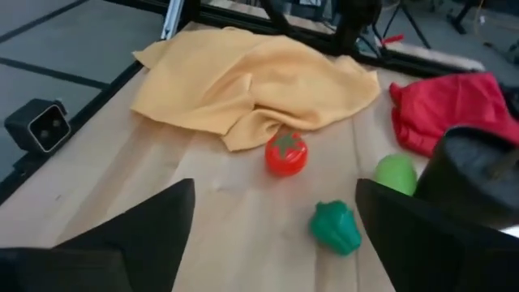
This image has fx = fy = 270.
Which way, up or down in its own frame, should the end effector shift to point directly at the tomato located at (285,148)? It's down.
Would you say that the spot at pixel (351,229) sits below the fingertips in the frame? Yes.
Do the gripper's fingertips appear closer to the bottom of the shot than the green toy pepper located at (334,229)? No.
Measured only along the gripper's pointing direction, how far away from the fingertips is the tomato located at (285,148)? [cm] Still 20.1 centimeters.
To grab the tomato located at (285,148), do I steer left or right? Hmm, right.
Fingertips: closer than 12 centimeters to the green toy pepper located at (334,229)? No
